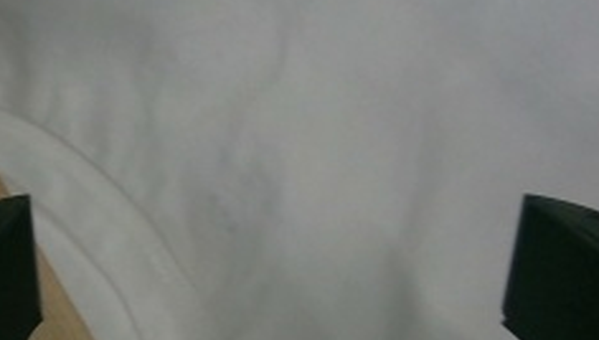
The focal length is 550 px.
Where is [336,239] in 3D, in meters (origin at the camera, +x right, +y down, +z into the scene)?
(0.009, 0.018, 0.148)

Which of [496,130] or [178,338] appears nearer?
[178,338]

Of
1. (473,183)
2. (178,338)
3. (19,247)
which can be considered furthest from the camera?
(473,183)

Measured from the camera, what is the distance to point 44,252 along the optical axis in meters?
0.14

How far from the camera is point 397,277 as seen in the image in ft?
0.48

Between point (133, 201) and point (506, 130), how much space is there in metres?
0.11

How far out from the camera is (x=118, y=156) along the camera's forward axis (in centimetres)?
15.4

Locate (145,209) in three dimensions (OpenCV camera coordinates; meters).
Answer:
(-0.042, 0.011, 0.148)

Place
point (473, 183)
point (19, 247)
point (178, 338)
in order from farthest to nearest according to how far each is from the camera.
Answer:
1. point (473, 183)
2. point (178, 338)
3. point (19, 247)

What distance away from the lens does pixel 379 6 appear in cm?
17.6

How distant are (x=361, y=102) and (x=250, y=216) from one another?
1.85 inches

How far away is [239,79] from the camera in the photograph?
16.4 centimetres

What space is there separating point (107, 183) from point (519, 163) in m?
0.11

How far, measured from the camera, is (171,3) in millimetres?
174

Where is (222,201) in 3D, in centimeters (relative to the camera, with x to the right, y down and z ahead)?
(-2.2, 0.9, 15.0)

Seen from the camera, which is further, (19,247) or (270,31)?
(270,31)

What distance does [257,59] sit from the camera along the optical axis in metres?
0.17

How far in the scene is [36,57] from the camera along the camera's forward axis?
0.539 ft

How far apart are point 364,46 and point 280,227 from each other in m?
0.06

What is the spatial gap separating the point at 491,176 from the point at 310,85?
0.06 m

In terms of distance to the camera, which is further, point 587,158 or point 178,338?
point 587,158

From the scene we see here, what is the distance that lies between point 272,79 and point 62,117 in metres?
0.06

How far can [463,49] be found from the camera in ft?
0.56
